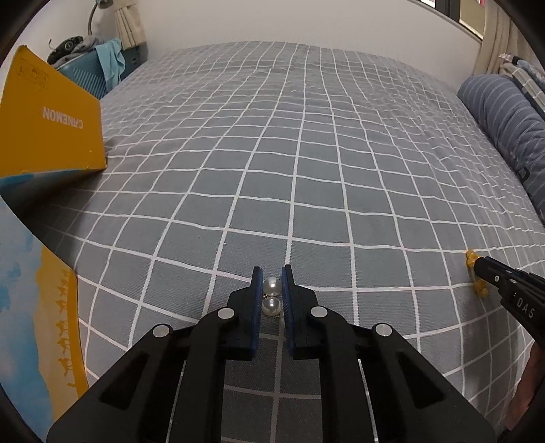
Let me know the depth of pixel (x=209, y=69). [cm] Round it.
around 52 cm

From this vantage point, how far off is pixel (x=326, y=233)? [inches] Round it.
around 6 in

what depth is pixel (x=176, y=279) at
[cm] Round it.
around 13 cm

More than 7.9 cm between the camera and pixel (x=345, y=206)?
yes

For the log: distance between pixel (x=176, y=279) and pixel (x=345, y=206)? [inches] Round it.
around 6 in

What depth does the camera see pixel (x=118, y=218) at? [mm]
around 168 mm

